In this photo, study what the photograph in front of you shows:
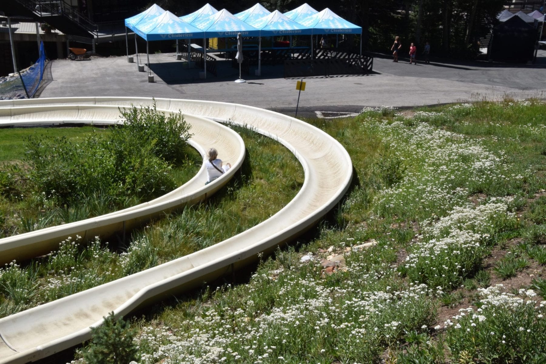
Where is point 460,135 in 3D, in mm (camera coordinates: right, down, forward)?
(5112, -1275, 14344)

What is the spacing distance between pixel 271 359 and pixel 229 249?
3.73 meters

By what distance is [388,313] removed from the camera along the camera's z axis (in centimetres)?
523

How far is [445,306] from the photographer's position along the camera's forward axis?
574 cm

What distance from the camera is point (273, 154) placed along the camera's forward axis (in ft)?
48.7

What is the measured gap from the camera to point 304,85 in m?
18.0

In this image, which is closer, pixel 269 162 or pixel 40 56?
pixel 269 162

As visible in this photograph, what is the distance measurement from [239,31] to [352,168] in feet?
61.4

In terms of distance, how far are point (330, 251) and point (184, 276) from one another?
2.63 meters

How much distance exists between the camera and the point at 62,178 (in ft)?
34.6

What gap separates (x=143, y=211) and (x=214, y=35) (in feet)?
66.5

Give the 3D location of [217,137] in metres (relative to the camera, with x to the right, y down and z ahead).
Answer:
(-1.73, -1.38, 16.47)

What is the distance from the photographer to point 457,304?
5727 millimetres

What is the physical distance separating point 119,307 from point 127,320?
1344 millimetres

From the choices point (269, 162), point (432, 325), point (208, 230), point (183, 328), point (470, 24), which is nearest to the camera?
point (432, 325)

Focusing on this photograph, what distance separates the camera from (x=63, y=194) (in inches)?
419

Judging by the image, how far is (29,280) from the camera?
25.3ft

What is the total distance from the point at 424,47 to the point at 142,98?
27000 mm

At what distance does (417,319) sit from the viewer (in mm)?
5129

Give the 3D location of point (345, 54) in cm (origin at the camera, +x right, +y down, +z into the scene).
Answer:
(484, -852, 3531)

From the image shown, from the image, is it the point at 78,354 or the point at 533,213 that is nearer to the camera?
the point at 78,354

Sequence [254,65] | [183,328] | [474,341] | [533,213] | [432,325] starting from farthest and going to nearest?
[254,65], [533,213], [183,328], [432,325], [474,341]

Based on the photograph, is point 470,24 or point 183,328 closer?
point 183,328
